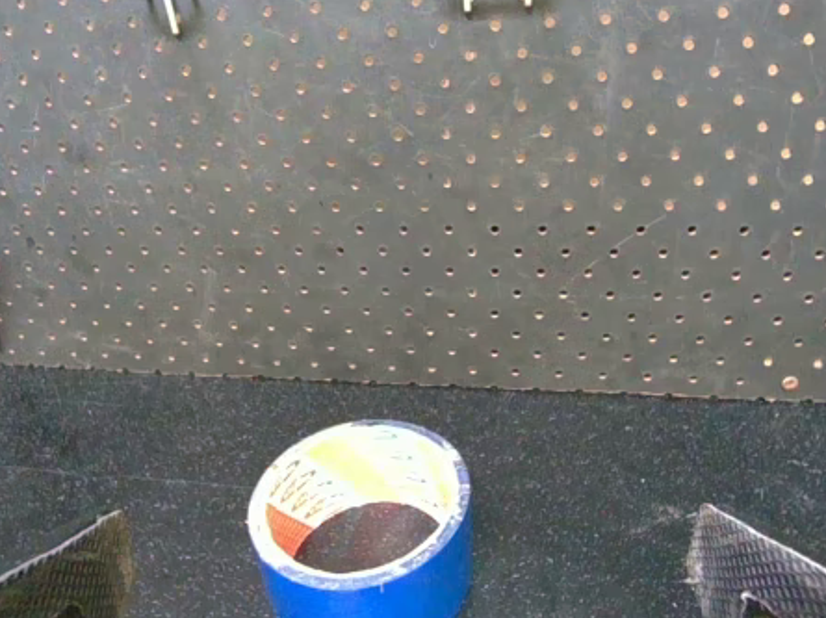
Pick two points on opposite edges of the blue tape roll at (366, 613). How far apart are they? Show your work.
Real size ≈ 8.5 cm
Edge pixels: (253, 539), (470, 539)
Size in pixels = 470 - 253 = 217 px
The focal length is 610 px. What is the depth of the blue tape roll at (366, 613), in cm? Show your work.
Depth = focal length × real size / size in pixels = 610 × 8.5 / 217 = 23.9 cm
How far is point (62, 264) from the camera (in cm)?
39.9
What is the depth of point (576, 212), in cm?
32.5
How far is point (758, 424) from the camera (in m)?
0.338
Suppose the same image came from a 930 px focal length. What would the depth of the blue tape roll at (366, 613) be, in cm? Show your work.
Depth = focal length × real size / size in pixels = 930 × 8.5 / 217 = 36.4 cm
